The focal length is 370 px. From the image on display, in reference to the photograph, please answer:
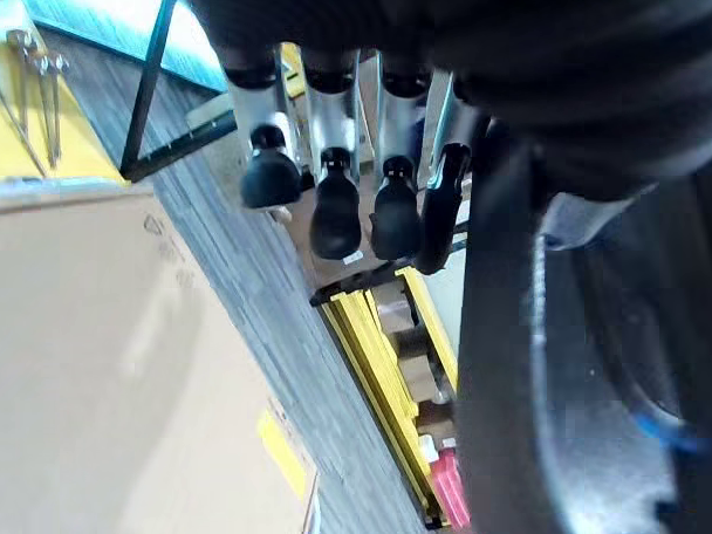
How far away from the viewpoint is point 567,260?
140 mm

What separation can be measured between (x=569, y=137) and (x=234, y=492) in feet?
1.231

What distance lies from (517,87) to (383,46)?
0.029 meters

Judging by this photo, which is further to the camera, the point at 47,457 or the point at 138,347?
the point at 138,347

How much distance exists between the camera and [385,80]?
0.112 meters

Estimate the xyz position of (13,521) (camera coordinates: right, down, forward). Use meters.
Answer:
(-0.173, 0.129, 0.178)

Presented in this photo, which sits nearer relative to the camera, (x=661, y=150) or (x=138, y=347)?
(x=661, y=150)

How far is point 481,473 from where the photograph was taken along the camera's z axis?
0.277ft

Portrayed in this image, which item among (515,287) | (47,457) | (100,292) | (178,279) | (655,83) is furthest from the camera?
(178,279)

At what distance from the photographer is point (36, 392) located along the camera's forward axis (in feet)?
0.699

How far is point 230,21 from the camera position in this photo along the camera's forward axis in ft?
0.233

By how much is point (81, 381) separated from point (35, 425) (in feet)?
0.123

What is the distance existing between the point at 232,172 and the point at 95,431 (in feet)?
4.391

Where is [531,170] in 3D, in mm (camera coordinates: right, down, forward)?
(46, -25, 96)

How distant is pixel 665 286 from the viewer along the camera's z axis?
14.3 cm

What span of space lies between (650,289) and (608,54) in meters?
0.120

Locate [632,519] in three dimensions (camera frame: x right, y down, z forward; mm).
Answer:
(81, 73, 98)

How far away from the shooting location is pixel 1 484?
0.590ft

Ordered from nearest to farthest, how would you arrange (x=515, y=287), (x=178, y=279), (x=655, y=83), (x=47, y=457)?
(x=655, y=83) < (x=515, y=287) < (x=47, y=457) < (x=178, y=279)

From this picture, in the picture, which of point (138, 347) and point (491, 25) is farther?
point (138, 347)

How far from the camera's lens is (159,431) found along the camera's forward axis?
11.05 inches

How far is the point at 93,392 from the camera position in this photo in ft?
0.803

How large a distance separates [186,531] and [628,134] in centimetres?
34.5
